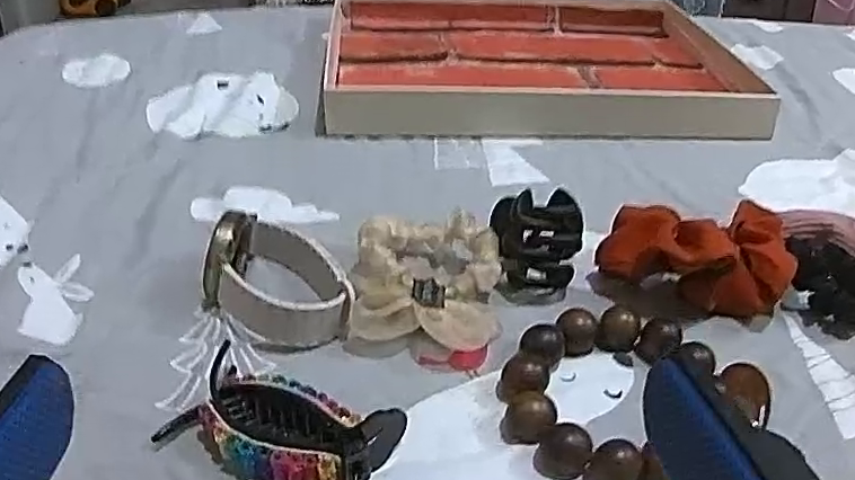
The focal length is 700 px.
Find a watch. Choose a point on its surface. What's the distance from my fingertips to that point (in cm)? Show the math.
Where the fingertips would meet: pixel (351, 349), depth ~ 13.1 cm
Watch: pixel (275, 321), depth ~ 28.5 cm
Ahead = object depth - fingertip depth = 28.5 - 13.1 = 15.4 cm
Right of the fingertips ~ -3.2 cm
Down from the fingertips ~ 3.0 cm
Straight-line distance = sqrt(ahead**2 + right**2 + down**2) = sqrt(15.4**2 + (-3.2)**2 + 3.0**2) = 16.0 cm
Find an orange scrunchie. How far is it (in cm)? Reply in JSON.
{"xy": [733, 269], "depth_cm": 28.1}
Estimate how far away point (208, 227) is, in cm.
37.2
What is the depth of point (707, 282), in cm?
28.4
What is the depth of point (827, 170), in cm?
41.2
